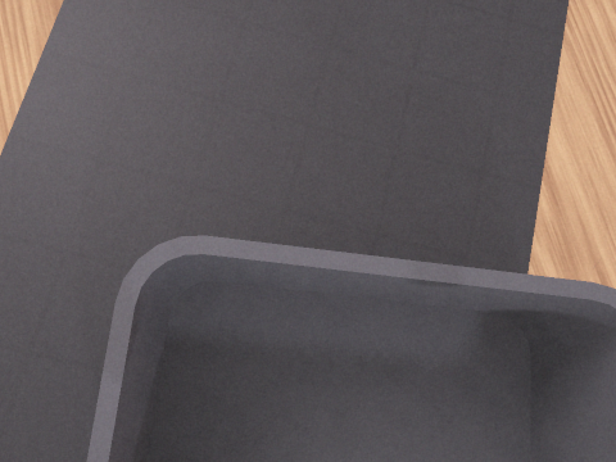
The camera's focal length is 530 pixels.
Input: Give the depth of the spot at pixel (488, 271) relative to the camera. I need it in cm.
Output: Approx. 17.4cm.
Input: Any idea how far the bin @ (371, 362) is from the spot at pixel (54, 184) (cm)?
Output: Approx. 16.5cm.
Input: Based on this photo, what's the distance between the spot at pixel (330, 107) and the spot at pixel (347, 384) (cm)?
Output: Approx. 13.3cm.
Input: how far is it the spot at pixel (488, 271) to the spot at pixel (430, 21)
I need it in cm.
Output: Approx. 16.3cm.
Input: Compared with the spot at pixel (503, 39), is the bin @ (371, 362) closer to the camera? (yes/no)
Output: Yes.
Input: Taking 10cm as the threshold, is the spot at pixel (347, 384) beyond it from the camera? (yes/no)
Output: Yes.
